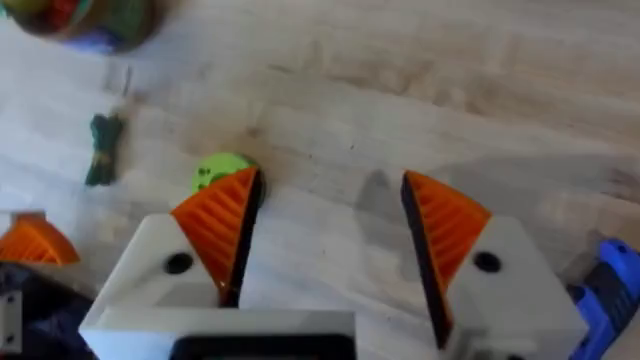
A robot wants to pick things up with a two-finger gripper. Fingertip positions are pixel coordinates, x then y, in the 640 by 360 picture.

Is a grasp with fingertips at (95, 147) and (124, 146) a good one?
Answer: Yes

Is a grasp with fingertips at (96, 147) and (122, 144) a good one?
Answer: Yes

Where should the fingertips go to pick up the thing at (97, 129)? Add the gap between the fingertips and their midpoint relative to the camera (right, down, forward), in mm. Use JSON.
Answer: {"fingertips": [[90, 155], [126, 154]], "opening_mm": 59, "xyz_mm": [-291, -26, 492]}

